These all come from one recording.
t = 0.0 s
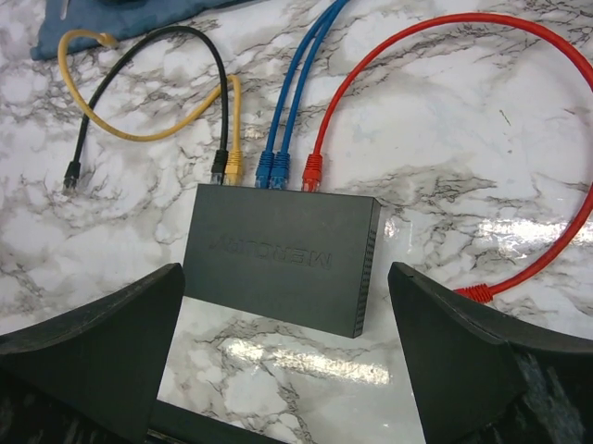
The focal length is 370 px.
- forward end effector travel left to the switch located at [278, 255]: 8.0 cm
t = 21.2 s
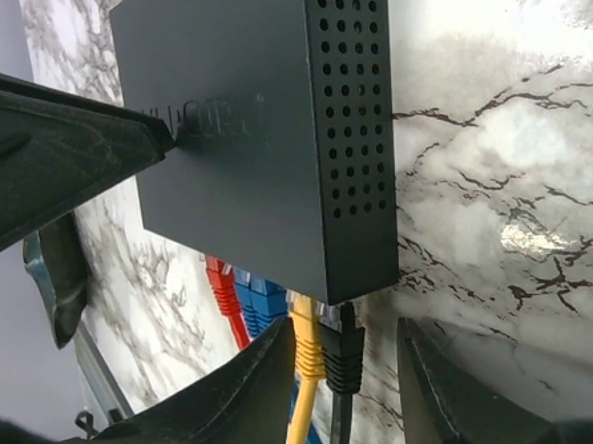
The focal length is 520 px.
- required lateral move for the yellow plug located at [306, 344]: left
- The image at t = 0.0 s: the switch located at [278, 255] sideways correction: left: 0.9 cm
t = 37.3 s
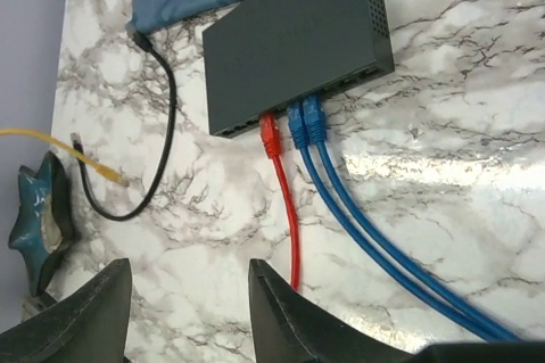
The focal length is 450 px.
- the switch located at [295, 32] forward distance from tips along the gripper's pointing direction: 22.6 cm
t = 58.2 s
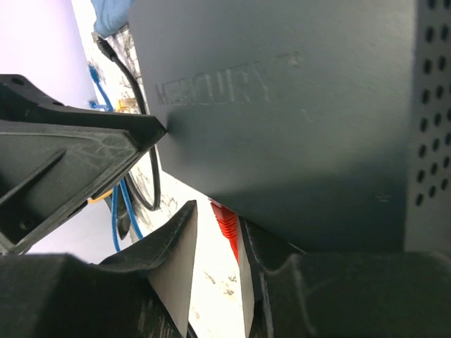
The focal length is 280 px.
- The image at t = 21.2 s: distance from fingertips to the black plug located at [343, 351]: 0.8 cm
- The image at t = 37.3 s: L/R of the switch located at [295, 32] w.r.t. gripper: right
